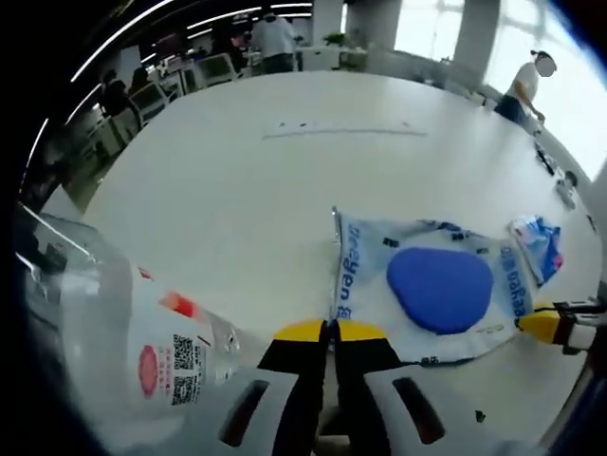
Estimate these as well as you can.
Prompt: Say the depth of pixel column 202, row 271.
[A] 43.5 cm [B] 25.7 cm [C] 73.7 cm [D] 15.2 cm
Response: D

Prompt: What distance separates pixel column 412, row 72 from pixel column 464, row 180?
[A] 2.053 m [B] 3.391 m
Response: A

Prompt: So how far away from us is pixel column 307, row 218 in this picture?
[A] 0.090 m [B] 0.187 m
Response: B

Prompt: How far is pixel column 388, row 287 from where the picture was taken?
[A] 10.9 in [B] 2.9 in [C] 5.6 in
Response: C

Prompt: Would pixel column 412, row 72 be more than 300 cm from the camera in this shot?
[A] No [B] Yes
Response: A

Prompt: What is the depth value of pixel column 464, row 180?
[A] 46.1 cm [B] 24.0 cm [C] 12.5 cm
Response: B

